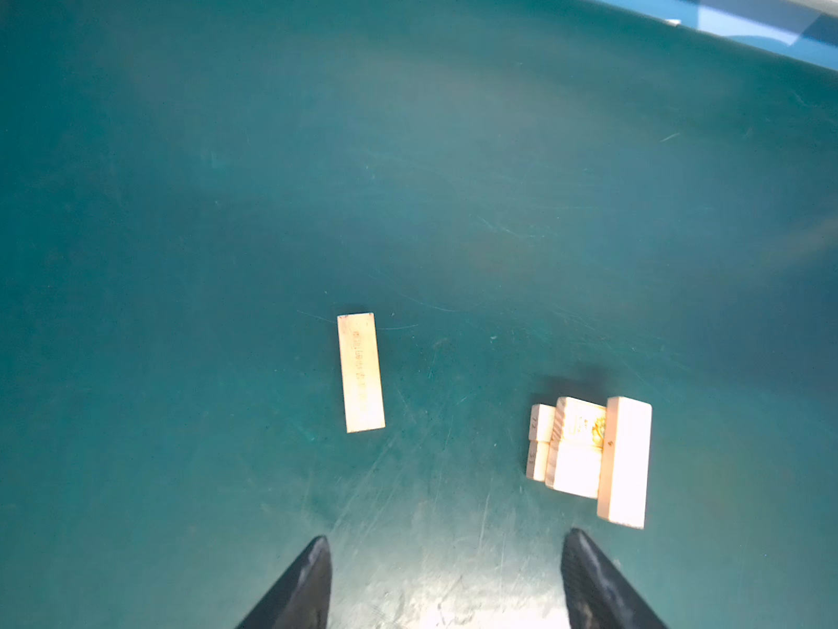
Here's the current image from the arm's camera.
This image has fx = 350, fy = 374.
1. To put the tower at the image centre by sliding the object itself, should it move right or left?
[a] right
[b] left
[b] left
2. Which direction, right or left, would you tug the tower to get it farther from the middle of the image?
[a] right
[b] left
[a] right
